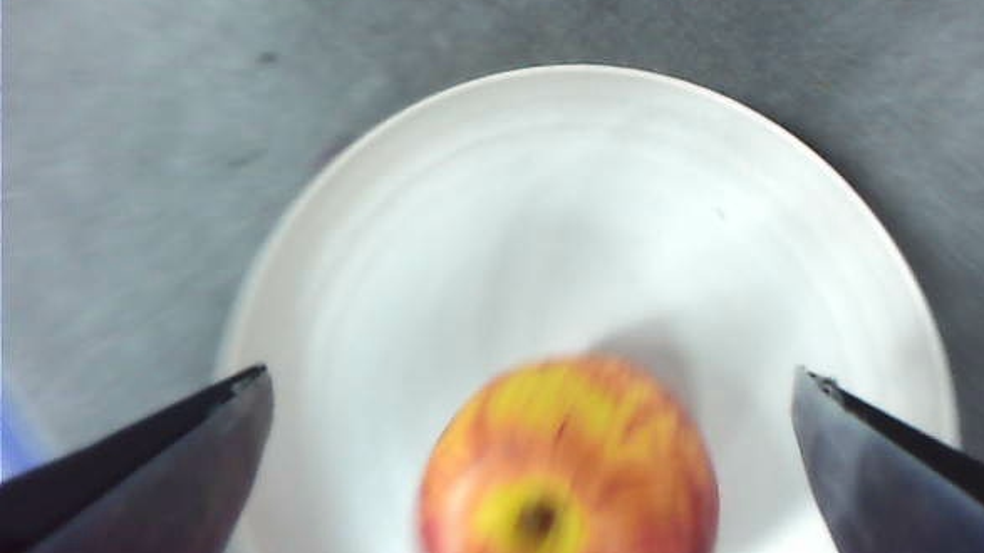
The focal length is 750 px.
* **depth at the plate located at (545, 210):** 232 millimetres
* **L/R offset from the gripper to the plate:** 1 millimetre left
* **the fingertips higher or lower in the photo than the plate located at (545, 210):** lower
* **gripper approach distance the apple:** 12 millimetres
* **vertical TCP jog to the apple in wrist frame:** 28 millimetres down
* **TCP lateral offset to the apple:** 5 millimetres right
